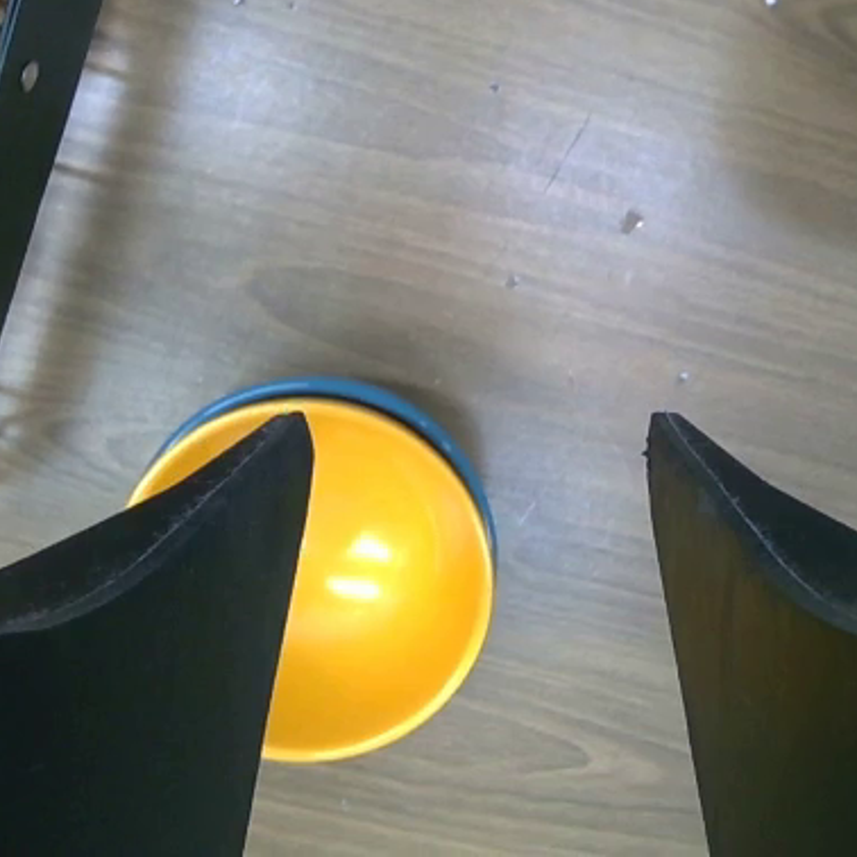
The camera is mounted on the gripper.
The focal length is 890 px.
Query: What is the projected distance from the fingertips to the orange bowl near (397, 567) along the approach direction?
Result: 1.8 in
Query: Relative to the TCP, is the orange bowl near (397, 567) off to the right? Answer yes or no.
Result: No
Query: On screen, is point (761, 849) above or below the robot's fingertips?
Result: Below
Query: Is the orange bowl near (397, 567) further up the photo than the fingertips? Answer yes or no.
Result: No
